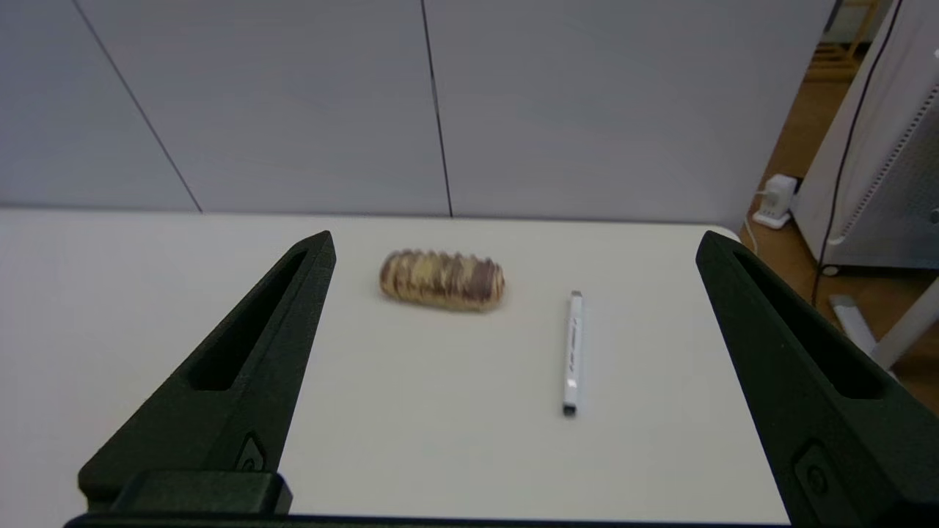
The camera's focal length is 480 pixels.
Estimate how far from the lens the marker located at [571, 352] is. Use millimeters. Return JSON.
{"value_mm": 521}
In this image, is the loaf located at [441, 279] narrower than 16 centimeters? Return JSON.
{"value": true}
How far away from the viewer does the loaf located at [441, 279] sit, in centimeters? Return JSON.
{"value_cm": 56.1}
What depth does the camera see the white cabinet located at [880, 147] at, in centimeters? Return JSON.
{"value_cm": 127.4}
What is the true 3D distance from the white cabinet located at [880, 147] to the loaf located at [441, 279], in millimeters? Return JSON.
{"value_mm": 1387}
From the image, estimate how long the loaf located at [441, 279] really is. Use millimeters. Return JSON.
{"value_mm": 152}
